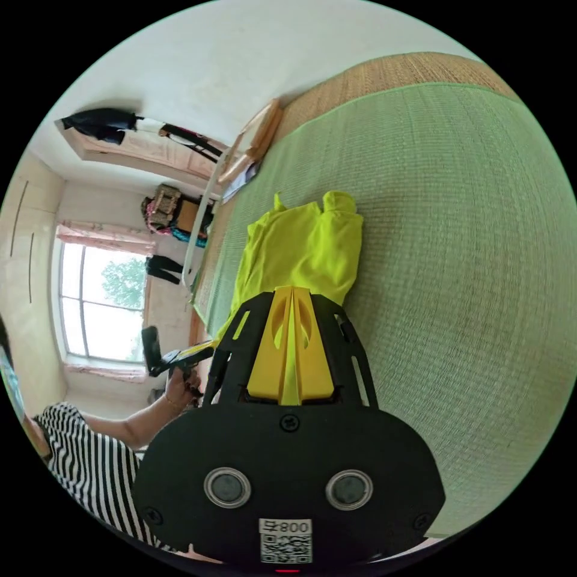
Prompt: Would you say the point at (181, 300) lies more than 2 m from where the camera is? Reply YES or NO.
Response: YES

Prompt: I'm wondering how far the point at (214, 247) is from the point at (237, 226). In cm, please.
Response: approximately 30.6 cm

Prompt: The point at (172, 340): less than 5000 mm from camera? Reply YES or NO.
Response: YES

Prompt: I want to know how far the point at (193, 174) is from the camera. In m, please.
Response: approximately 1.961 m

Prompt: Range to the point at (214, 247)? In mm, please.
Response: approximately 916 mm

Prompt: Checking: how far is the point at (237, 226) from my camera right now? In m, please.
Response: approximately 0.688 m

